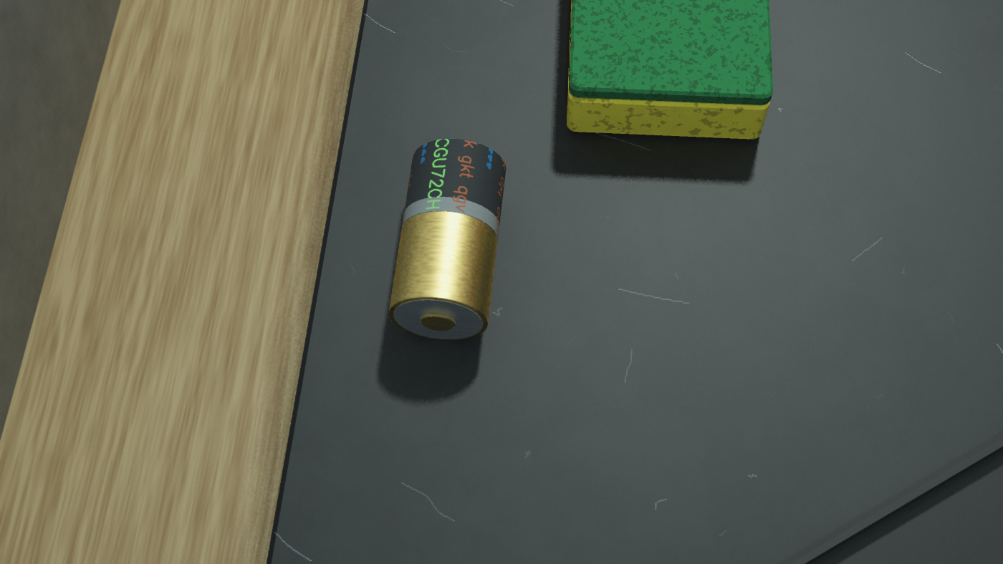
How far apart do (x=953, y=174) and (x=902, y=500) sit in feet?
0.43

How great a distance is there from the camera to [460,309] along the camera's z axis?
1.470 feet

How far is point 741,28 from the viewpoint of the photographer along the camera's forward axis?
0.49 metres

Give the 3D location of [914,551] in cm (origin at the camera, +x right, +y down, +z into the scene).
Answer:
(13.0, 8.5, 43.5)

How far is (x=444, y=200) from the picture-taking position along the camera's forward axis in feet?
1.51

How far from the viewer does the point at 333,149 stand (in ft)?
4.07

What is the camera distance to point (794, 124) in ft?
1.68

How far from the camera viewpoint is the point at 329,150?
48.80 inches

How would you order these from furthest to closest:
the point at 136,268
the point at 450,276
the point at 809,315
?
the point at 136,268, the point at 809,315, the point at 450,276

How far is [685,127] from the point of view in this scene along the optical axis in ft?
1.64

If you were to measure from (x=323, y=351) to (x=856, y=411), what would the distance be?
180mm

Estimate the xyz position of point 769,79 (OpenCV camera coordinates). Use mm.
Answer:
(94, -71, 485)

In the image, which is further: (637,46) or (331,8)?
(331,8)

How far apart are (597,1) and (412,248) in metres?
0.12

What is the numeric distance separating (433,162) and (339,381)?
3.16 inches

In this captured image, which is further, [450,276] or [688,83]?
[688,83]

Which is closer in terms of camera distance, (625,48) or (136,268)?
(625,48)

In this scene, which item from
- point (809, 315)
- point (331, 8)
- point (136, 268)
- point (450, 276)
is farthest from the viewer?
point (331, 8)

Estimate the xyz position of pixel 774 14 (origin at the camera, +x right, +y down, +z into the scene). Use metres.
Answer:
(0.105, -0.103, 0.534)

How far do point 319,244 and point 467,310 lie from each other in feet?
2.50

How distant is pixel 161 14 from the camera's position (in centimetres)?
130.9

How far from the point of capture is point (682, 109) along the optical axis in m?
0.49

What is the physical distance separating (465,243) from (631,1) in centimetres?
11.7
